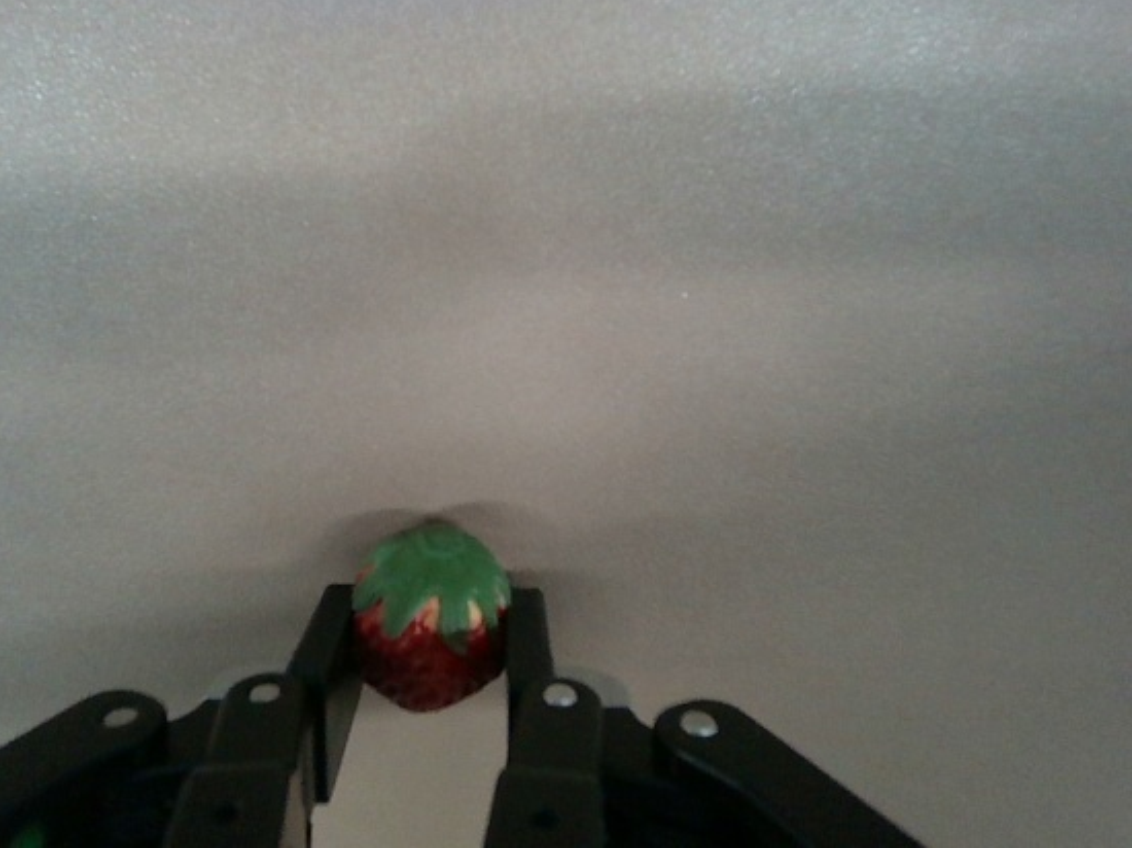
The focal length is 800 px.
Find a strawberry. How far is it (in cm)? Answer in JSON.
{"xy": [431, 591], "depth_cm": 14.1}
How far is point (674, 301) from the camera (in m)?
0.145
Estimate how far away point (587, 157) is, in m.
0.139
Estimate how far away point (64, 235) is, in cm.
14.1
